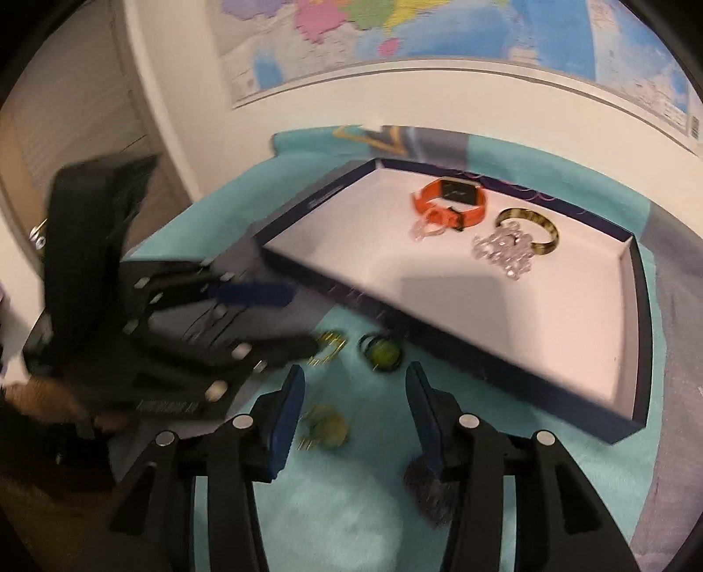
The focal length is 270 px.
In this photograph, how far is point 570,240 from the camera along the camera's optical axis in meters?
0.182

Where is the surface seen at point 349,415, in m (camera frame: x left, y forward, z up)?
(0.001, 0.136, -0.059)

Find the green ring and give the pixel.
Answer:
(380, 351)

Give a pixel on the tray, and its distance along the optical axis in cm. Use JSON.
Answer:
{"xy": [482, 365], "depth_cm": 12.0}

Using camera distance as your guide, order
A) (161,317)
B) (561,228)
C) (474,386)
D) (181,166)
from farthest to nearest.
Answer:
1. (181,166)
2. (161,317)
3. (561,228)
4. (474,386)

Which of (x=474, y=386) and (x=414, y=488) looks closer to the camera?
(x=414, y=488)

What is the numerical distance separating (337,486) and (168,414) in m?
0.086

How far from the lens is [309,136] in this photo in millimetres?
440

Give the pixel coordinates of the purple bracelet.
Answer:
(429, 488)

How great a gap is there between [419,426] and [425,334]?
5.5 centimetres

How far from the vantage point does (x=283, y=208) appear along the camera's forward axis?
0.304 meters

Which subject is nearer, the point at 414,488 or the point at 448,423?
the point at 448,423

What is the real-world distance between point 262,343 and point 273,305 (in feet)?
0.204

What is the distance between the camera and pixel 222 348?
116 mm

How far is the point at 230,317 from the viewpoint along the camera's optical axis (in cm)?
20.1

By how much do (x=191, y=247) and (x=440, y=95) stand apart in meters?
0.386

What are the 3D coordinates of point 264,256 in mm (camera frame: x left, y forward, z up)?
(74, 216, 41)

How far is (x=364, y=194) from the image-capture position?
0.285 metres

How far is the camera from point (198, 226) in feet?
1.105

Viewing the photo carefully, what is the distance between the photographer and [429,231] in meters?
0.218
